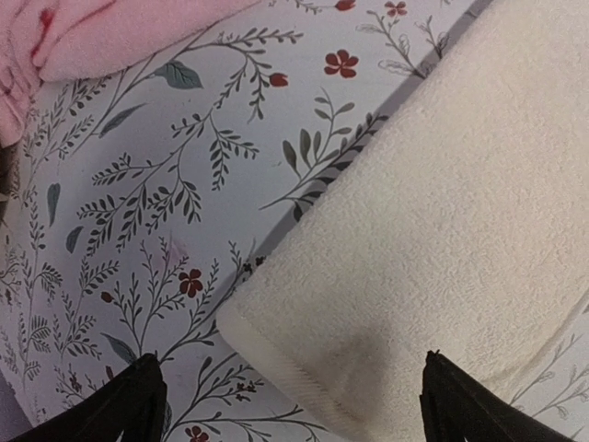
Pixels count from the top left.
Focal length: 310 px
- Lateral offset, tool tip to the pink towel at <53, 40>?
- 16.8 cm to the left
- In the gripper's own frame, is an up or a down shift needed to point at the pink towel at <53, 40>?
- up
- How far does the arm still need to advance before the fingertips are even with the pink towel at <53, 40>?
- 12.8 cm
